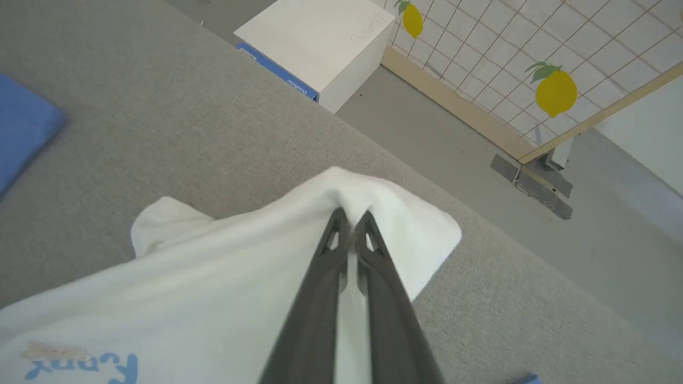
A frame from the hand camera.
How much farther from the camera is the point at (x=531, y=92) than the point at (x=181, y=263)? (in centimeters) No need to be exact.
40 cm
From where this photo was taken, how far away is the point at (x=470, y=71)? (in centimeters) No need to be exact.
59 cm
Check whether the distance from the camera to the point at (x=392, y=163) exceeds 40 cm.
no
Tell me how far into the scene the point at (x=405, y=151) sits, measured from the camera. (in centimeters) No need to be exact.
66 cm
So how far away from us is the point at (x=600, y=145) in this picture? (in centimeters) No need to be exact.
72 cm
